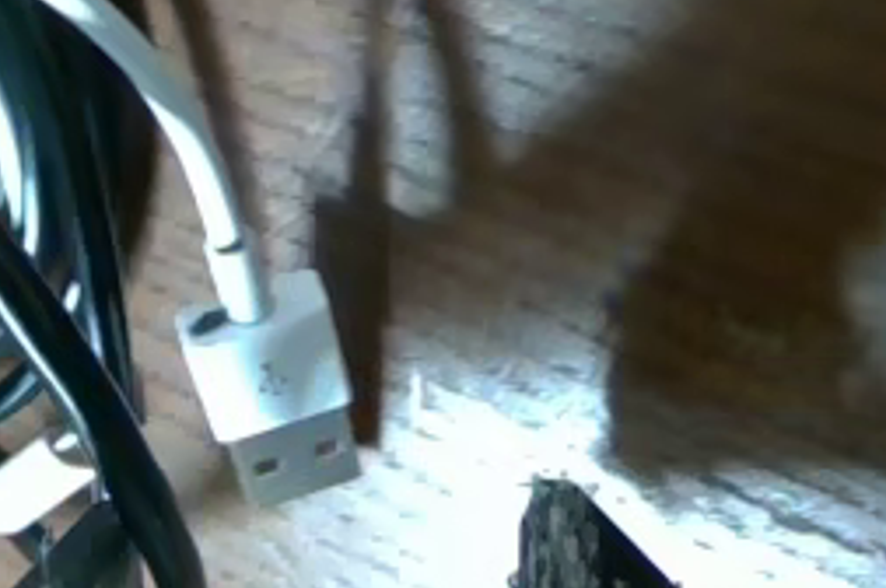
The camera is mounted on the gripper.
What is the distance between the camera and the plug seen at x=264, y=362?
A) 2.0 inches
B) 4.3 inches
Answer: B)
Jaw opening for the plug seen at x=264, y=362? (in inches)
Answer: 0.5 inches
